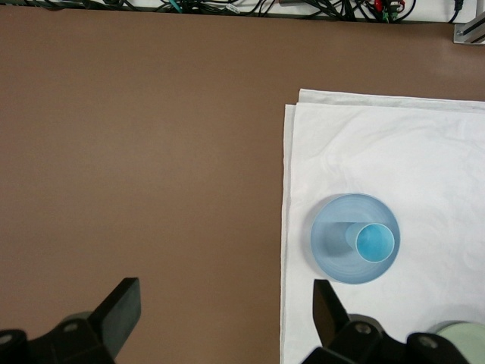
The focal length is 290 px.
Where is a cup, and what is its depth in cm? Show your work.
Location: (371, 239)
Edge pixels: (347, 243), (394, 243)
Span in pixels = 394 - 347 = 47 px
Real span ≈ 9.0 cm
Depth = focal length × real span / span in pixels = 290 × 9.0 / 47 = 55.5 cm
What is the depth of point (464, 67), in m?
0.65
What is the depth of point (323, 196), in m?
0.65
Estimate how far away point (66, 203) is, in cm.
64.9
